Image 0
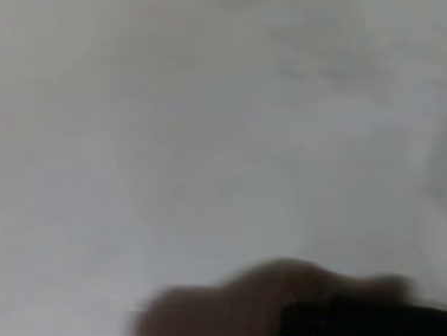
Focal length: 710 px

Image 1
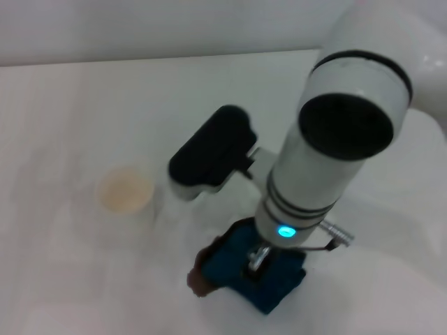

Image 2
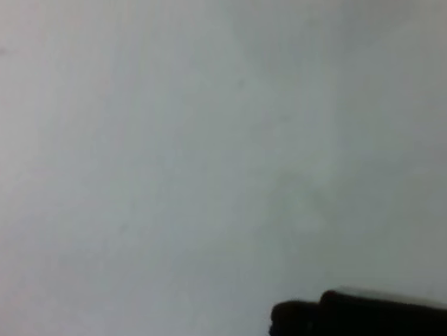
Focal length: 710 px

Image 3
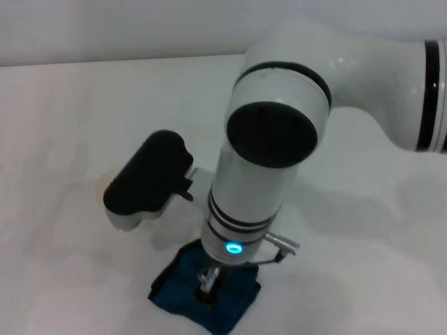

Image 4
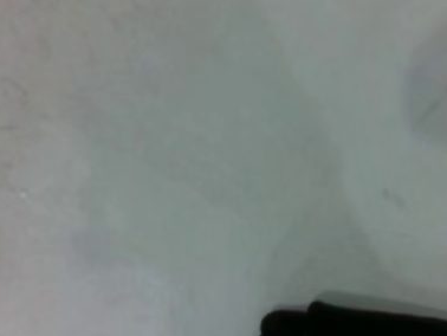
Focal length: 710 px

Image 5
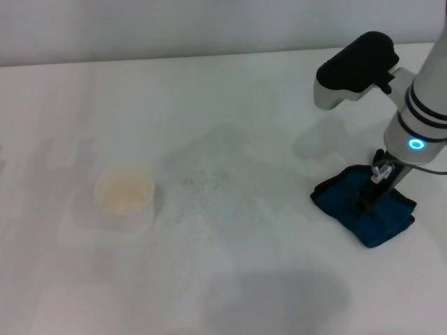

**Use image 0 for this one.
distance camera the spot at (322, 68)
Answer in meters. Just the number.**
0.217

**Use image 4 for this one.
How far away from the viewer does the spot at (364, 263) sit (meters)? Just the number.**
0.212

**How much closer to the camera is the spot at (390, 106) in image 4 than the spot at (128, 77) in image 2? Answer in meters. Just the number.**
0.037

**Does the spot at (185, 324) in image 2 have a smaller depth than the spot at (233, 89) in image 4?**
No.

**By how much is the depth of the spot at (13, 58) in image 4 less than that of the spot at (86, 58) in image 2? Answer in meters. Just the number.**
0.045

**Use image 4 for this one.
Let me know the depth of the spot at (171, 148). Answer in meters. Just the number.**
0.212

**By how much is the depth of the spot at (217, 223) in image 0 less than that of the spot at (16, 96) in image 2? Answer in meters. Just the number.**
0.054

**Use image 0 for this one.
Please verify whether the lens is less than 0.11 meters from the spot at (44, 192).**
No.

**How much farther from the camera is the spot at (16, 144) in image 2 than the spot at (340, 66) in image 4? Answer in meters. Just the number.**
0.051

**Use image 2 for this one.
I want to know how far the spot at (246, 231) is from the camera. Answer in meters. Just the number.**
0.239

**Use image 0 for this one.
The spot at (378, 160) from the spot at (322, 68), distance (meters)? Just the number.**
0.033

